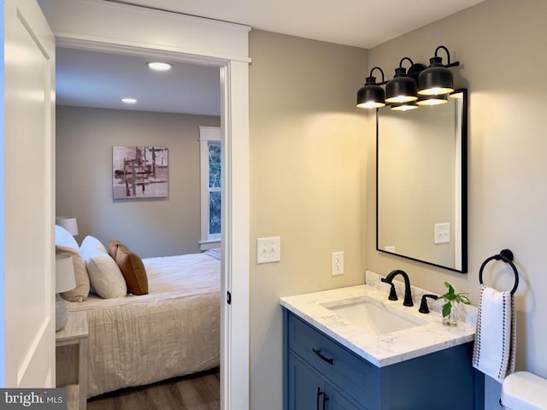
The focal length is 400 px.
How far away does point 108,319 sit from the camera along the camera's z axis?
268cm

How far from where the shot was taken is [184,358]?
2.92 meters

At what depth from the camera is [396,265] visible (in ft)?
6.71

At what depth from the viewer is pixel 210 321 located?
298 cm

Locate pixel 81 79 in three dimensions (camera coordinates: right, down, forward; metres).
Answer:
(-1.51, -0.98, 3.11)

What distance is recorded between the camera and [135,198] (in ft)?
15.4

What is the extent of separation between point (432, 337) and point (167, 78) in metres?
2.56

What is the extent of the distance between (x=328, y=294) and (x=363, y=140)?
85cm

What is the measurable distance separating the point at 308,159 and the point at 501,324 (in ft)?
3.57

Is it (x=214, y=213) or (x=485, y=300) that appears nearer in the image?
(x=485, y=300)

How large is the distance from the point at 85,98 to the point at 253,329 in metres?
3.13

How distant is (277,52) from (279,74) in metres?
0.11

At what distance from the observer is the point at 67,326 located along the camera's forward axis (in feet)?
6.97

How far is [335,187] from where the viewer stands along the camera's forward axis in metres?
2.09

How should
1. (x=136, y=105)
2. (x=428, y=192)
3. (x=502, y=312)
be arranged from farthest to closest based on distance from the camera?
(x=136, y=105)
(x=428, y=192)
(x=502, y=312)

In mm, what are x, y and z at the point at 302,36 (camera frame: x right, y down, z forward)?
(140, -826, 1933)

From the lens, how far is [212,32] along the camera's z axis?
1.73 metres

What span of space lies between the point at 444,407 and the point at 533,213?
812mm

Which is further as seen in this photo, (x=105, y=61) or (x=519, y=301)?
(x=105, y=61)

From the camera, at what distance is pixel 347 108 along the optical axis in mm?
2102

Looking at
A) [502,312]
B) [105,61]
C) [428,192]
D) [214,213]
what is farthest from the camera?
[214,213]

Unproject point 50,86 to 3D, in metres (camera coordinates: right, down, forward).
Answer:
(-0.78, -0.42, 1.39)
